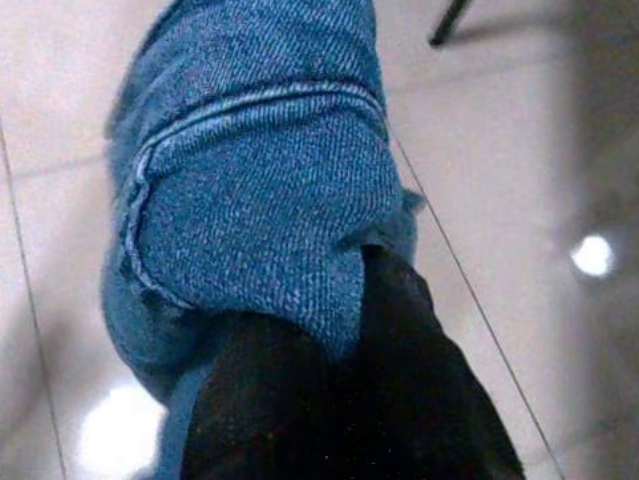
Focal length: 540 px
1. Say which is more distant from the camera: the surface at (157, 164) or the surface at (462, 279).
surface at (462, 279)
2. Say which is more distant from the camera: the surface at (327, 285) or the surface at (225, 28).
surface at (225, 28)
3. Say which is more distant from the camera: the surface at (197, 442) or the surface at (369, 217).
surface at (369, 217)
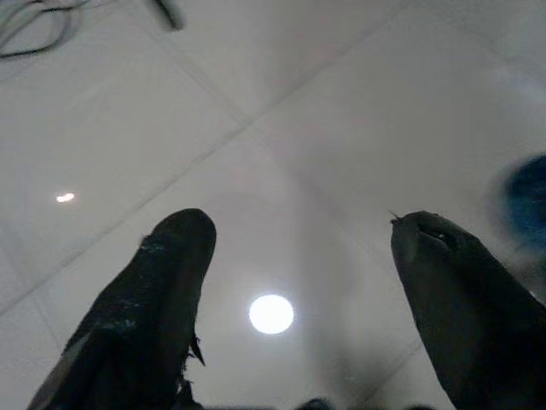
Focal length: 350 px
4. Say which is more distant from the camera: the surface at (234, 81) or the surface at (255, 332).
surface at (234, 81)
5. Say which is more distant from the camera: the surface at (326, 315) or the surface at (332, 55).
surface at (332, 55)
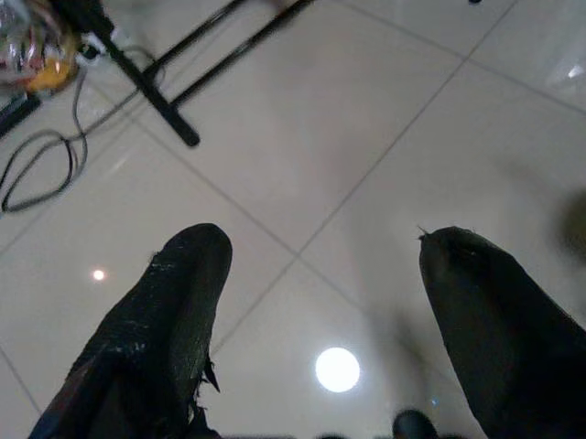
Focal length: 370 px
6. Say which is more distant from the camera: the surface at (217, 58) or the surface at (233, 357).
surface at (217, 58)
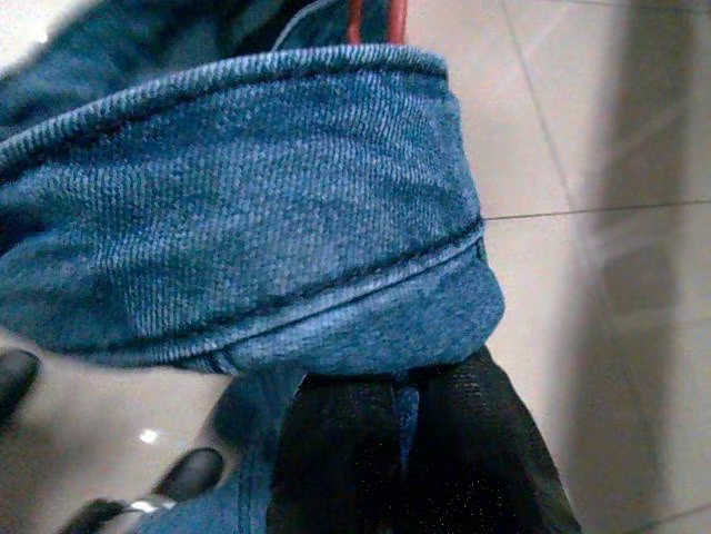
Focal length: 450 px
7. Say which is more distant from the camera: the surface at (364, 170) or the surface at (601, 302).
surface at (601, 302)
